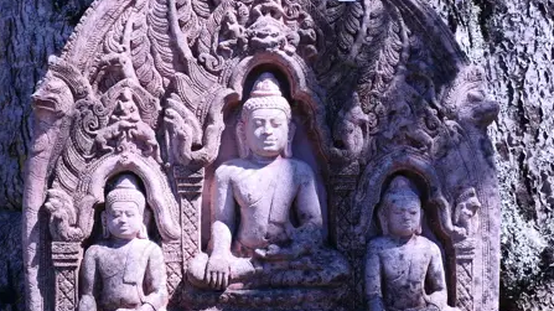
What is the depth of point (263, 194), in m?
1.49
